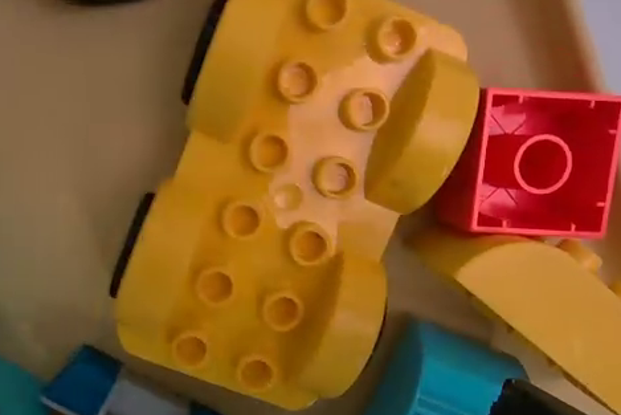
For someone being photographed and looking back at this camera, is the red block at [544, 169] on their left or right?
[A] left
[B] right
Answer: A
On a centred gripper, which side is a bumper pad against the curved yellow block at [558, 309] least needed, left or right?
[A] left
[B] right
Answer: A
If the red block at [544, 169] were removed, would the number of items to the right of the gripper, from the camera's view, go down?
[A] yes
[B] no
Answer: A
